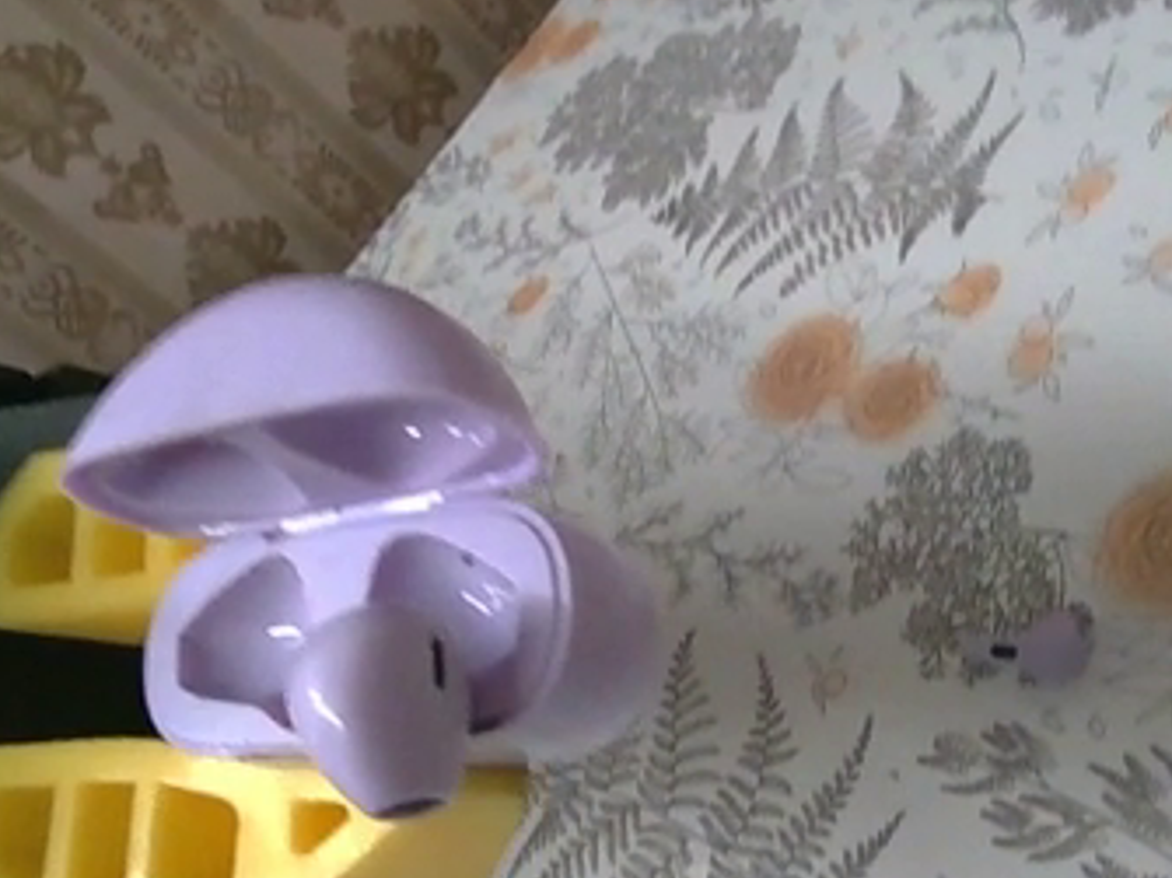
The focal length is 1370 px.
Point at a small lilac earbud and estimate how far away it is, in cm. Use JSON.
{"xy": [376, 687], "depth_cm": 10.4}
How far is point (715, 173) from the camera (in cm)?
52.8
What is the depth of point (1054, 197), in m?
0.396
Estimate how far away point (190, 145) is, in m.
0.732
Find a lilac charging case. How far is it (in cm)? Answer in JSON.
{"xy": [313, 425], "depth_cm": 11.1}
